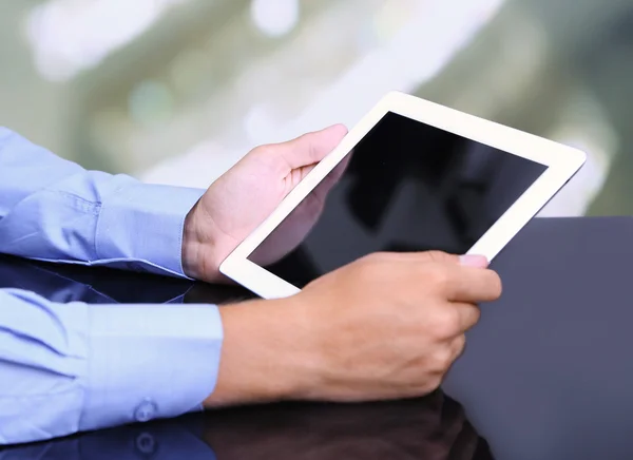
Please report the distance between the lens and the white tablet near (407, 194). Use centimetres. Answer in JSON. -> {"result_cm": 88.8}
